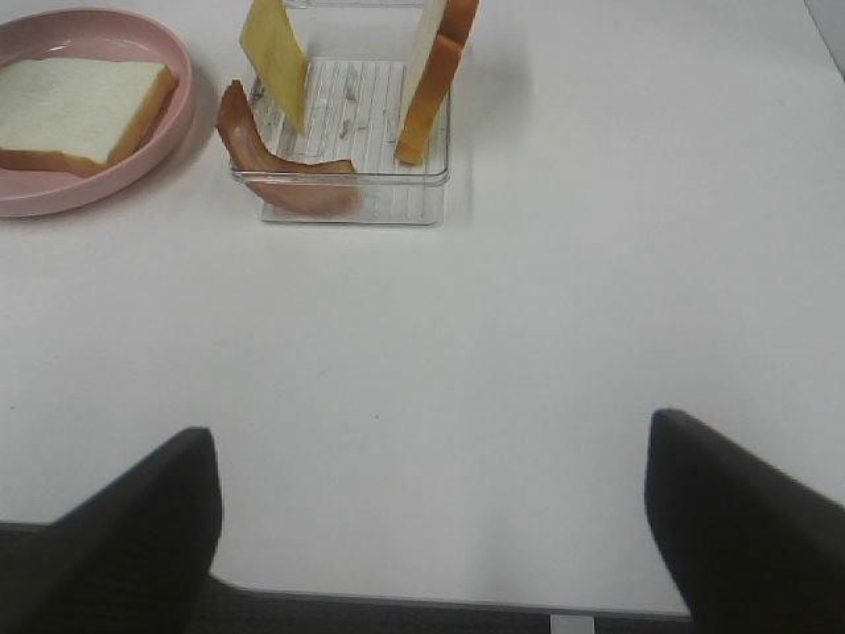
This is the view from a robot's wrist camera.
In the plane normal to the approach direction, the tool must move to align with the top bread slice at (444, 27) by 1.9 centimetres right and 7.9 centimetres up.
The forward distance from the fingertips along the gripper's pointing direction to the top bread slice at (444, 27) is 30.3 centimetres.
